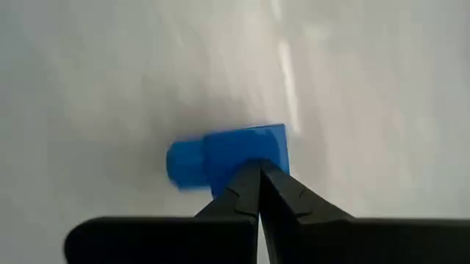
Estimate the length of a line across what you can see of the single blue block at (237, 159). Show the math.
Actual size ≈ 5.5 cm
Edge pixels: (168, 175), (286, 149)
Apparent size = √((286 - 168)² + (175 - 149)²) = 121 px
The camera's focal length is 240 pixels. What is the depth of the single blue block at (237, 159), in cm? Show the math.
Distance from the camera = focal length · actual size / apparent size = 240 · 5.5 / 121 = 10.9 cm
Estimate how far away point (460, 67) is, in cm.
14.7
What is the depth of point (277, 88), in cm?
14.1
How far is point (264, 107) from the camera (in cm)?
14.1
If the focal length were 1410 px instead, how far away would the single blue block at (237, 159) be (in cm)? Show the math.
Distance from the camera = focal length · actual size / apparent size = 1410 · 5.5 / 121 = 64.1 cm
